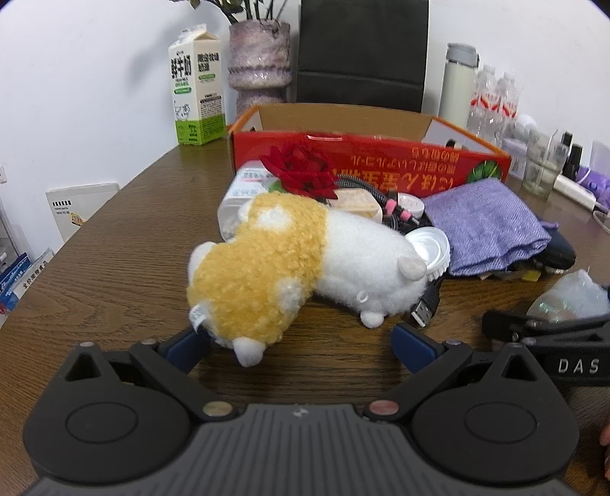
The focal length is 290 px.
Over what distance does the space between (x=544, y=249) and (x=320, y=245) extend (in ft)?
0.585

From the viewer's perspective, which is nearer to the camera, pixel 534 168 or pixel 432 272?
pixel 432 272

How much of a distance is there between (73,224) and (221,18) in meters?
0.895

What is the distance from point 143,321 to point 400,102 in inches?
21.92

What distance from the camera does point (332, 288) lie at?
154mm

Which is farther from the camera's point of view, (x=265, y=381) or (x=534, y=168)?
(x=534, y=168)

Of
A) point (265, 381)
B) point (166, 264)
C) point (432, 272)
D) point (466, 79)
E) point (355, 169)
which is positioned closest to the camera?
point (265, 381)

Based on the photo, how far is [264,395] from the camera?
0.127 metres

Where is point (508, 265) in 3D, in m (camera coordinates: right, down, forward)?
(0.160, 0.008, 0.179)

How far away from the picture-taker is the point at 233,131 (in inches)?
9.95

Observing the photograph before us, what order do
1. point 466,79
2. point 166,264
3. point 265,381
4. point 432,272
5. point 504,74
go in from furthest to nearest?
point 504,74 → point 466,79 → point 166,264 → point 432,272 → point 265,381

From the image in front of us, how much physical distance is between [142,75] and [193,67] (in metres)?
0.332

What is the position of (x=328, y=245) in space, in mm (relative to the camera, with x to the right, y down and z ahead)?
(14, -5, 151)

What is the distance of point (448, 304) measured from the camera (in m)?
0.176

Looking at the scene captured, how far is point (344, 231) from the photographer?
15.3cm

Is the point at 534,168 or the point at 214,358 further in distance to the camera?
the point at 534,168

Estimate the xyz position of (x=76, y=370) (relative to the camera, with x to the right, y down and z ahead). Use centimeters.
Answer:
(-7.1, 3.6, 6.4)

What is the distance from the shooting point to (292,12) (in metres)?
0.455

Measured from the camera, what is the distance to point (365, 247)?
14.7 centimetres

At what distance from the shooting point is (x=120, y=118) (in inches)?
24.41

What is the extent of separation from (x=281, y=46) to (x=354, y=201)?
1.408ft

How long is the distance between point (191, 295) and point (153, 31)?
0.752 m

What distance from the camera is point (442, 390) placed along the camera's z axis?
6.9 centimetres
